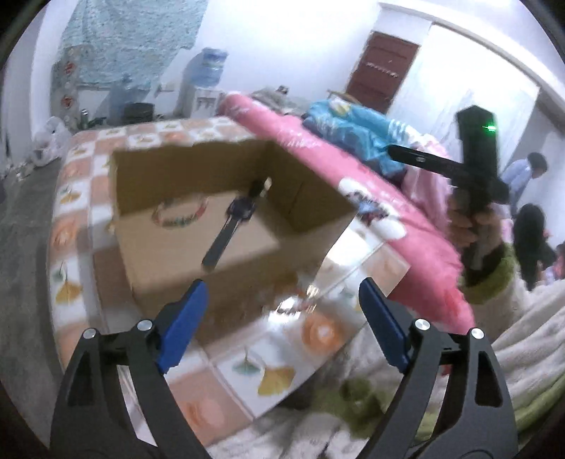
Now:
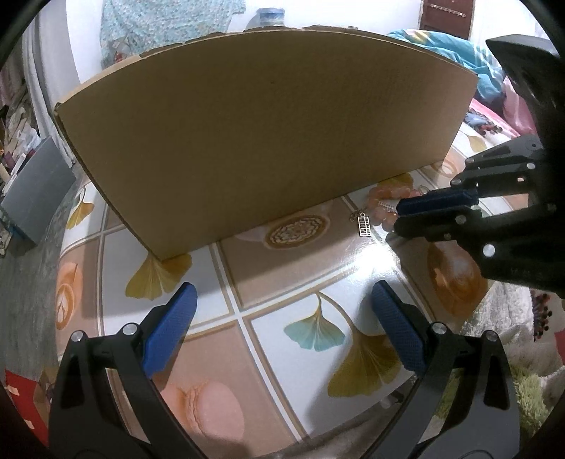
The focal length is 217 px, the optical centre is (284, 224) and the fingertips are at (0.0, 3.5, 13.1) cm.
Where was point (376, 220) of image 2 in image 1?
[272, 308]
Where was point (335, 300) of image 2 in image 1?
[254, 353]
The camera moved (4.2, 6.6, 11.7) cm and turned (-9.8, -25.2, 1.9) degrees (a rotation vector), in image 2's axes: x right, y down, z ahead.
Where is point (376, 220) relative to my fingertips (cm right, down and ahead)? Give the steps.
Match in image 1: (272, 308)
Lens distortion: too large to triangulate
Depth by eye ≈ 14.6 cm
Right of the camera ≈ 6.6 cm
Down from the camera ≈ -0.3 cm
Offset = (right, down, depth) − fingertips = (6.6, -0.3, 14.6) − (0.0, 3.5, 13.1) = (6.6, -3.8, 1.5) cm
Between the fingers? no
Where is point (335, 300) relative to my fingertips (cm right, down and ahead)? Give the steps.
Match in image 1: (254, 353)
Lens distortion: too large to triangulate
Depth by eye ≈ 11.4 cm
Right of the camera ≈ 2.9 cm
Down from the camera ≈ 4.3 cm
Offset = (right, down, depth) − fingertips = (2.9, 4.3, 11.4) − (0.0, 3.5, 13.1) = (2.9, 0.8, -1.7) cm
Between the fingers? maybe
